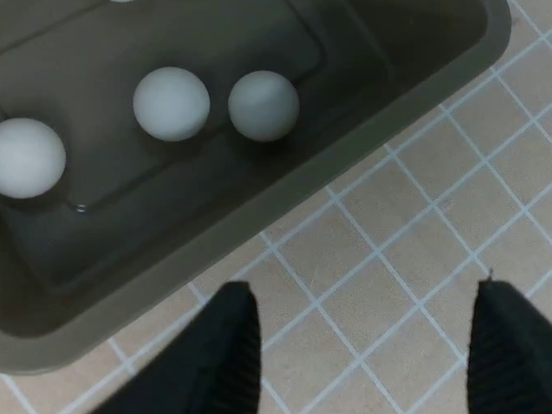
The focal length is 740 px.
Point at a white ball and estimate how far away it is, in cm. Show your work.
Location: (20, 149)
Opposite edges: (22, 118), (22, 198)
Span in pixels = 198 − 118 = 80 px
Actual span ≈ 4.0 cm
Depth = focal length × actual span ÷ span in pixels = 740 × 4.0 ÷ 80 = 37.0 cm
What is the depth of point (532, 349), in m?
0.092
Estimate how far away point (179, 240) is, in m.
0.352
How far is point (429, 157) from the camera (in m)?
0.459
